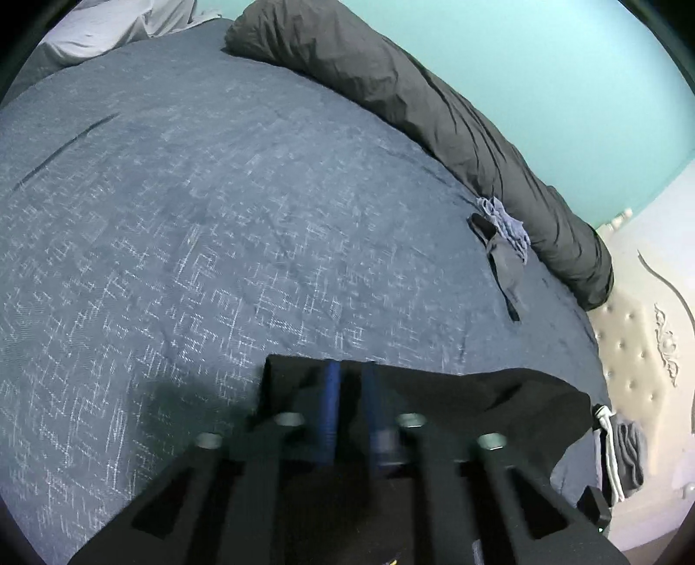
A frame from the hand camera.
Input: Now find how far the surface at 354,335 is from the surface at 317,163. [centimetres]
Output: roughly 24.1 cm
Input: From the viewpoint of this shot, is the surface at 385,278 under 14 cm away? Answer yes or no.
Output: No.
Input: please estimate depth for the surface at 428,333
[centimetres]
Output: Its depth is about 28.4 cm.
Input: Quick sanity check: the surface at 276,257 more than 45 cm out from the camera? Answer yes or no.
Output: No.
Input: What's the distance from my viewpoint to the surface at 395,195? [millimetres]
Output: Roughly 395 mm.
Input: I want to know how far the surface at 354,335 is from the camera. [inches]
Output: Roughly 9.1 in.
